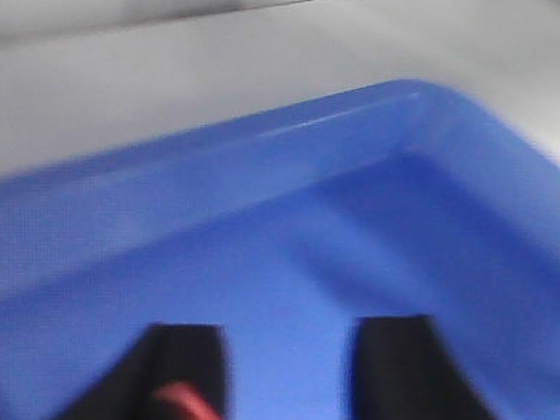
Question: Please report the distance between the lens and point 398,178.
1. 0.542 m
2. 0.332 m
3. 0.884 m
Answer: 2

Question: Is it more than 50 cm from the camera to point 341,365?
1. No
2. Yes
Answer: 1

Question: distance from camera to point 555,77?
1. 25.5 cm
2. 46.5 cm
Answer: 2

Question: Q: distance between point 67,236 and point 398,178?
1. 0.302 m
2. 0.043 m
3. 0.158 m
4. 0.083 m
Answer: 3

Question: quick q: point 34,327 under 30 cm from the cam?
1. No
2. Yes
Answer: 2

